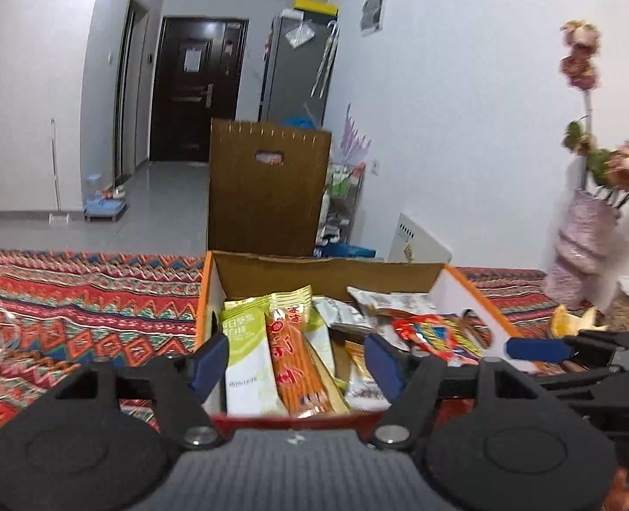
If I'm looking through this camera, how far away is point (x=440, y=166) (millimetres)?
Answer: About 1199 millimetres.
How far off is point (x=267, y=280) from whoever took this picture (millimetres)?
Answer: About 383 millimetres.
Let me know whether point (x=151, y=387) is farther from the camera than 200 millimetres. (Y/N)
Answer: N.
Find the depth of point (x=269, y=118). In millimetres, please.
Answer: About 2578 millimetres.
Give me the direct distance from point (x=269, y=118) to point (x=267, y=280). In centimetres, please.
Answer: About 251.4 centimetres.
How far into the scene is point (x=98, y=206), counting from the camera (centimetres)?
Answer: About 210.9 centimetres.
